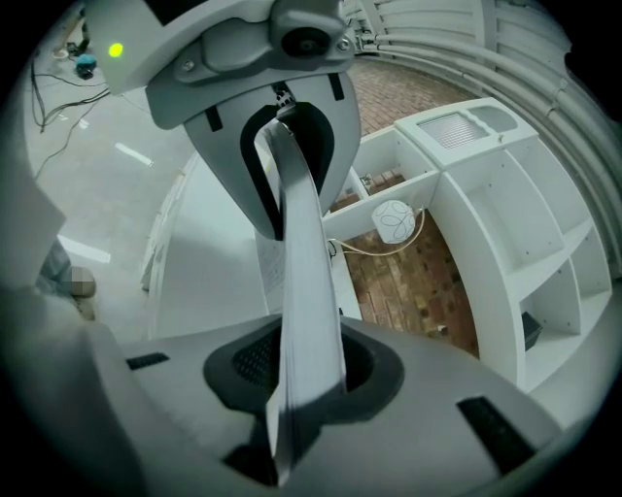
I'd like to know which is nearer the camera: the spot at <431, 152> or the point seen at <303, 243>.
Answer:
The point seen at <303, 243> is closer.
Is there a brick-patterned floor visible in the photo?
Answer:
Yes, part of the floor has a reddish-brown brick pattern.
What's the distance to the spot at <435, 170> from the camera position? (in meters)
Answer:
The camera is 0.328 metres from the spot at <435, 170>.
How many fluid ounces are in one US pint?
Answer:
There are 16 US fluid ounces in one US pint.
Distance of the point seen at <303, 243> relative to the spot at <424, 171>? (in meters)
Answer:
That's roughly 0.560 metres.
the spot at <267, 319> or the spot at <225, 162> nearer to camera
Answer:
The spot at <225, 162> is nearer.
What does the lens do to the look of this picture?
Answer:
It gives a strong fisheye effect, with curved lines and dark corners.
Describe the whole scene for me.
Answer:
A grey gripper with dark inner pads is in the foreground, with a long, thin white item between its jaws. Behind it is white furniture with open compartments, along with a white cylindrical object that has dark curved lines on top. The floor is part brick-patterned and part pale grey, with some cables lying on the pale part.
